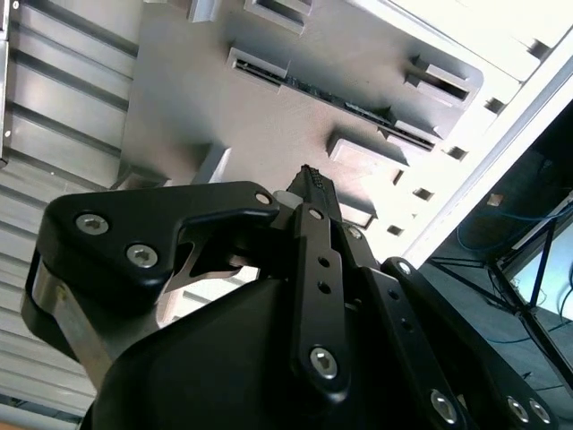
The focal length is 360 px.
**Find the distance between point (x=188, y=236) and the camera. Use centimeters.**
approx. 9.5 centimetres

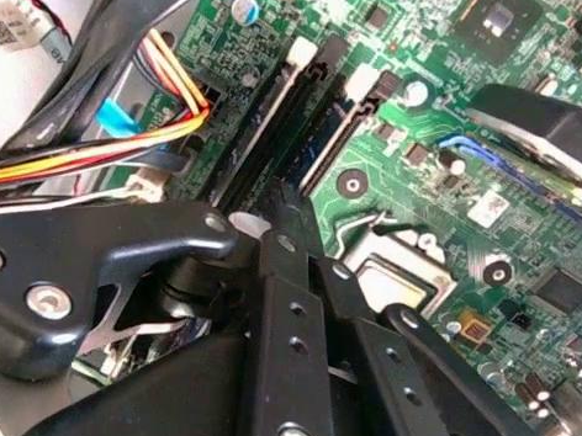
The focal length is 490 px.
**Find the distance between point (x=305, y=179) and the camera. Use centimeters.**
approx. 17.1 centimetres

